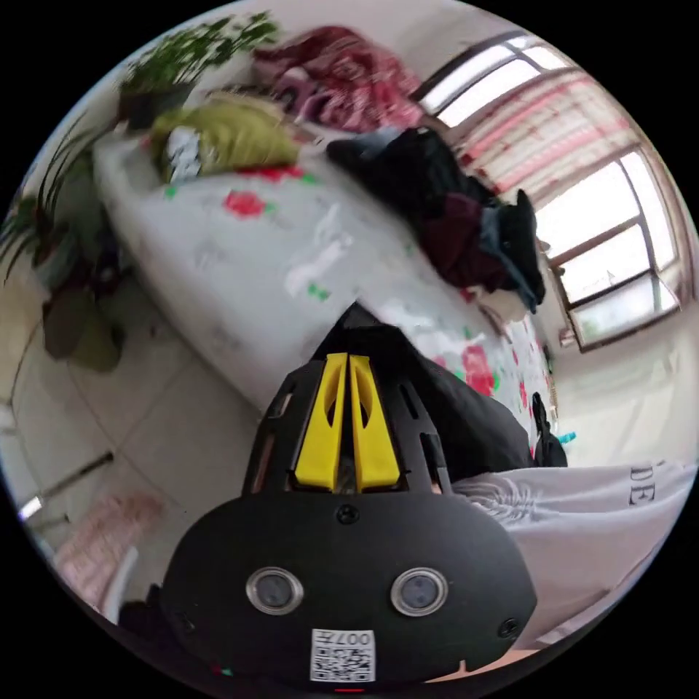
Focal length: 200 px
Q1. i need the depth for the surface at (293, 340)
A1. That's 28.7 centimetres.

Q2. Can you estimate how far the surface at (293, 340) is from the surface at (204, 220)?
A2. Around 27.3 centimetres, point to point.

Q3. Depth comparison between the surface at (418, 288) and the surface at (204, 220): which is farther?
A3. The surface at (418, 288), I'd say.

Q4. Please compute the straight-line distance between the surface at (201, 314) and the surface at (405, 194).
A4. My estimate is 67.0 centimetres.

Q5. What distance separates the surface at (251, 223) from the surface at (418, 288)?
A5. Approximately 42.8 centimetres.

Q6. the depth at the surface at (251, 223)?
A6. Estimated at 30.5 centimetres.

